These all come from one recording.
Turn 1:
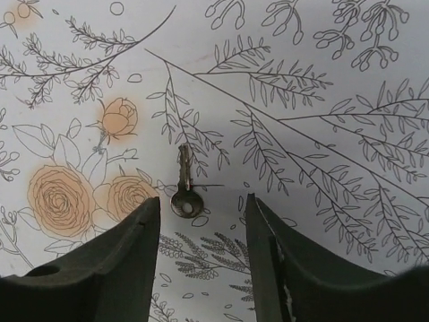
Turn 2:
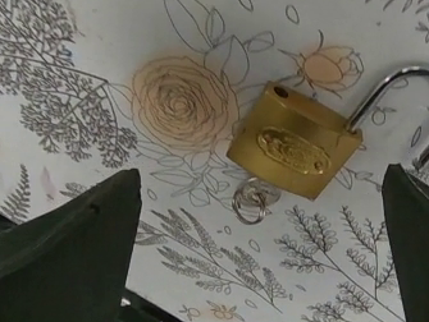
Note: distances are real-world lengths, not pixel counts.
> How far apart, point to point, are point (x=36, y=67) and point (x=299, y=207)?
approximately 4.4 in
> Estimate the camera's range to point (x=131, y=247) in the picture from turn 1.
approximately 3.7 in
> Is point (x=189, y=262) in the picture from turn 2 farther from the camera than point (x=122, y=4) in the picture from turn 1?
yes
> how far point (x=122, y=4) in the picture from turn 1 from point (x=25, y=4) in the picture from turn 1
approximately 1.9 in
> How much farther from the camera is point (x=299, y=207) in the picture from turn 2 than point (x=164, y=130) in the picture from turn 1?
1.5 in
